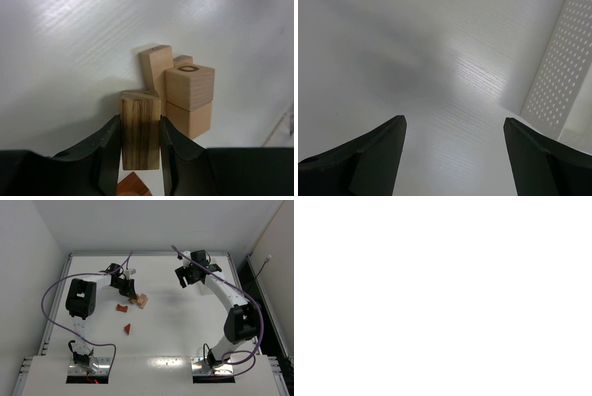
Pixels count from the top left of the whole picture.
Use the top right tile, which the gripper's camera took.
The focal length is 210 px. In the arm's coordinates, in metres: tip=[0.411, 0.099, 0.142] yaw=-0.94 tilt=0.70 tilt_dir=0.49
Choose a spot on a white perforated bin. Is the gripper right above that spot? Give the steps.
White perforated bin: at (581, 63)
Spot straight below the gripper: (442, 90)
Gap right in the image: about 0.149 m
Gap up in the image: about 0.039 m
Image right, in the arm's axes = (cos(yaw), sin(yaw)) = (cos(-0.94), sin(-0.94)) = (0.590, -0.808)
Image up, in the arm's axes = (-sin(yaw), cos(yaw)) = (0.808, 0.590)
Move = gap right * image right + gap up * image up = 0.149 * (0.590, -0.808) + 0.039 * (0.808, 0.590) = (0.119, -0.097) m
Target = tip + move = (0.411, 0.099) + (0.119, -0.097) = (0.530, 0.002) m
Distance to move = sqrt(0.119^2 + (-0.097)^2) = 0.154 m
Lined up (within 0.02 m)? 0.154 >= 0.02, so no
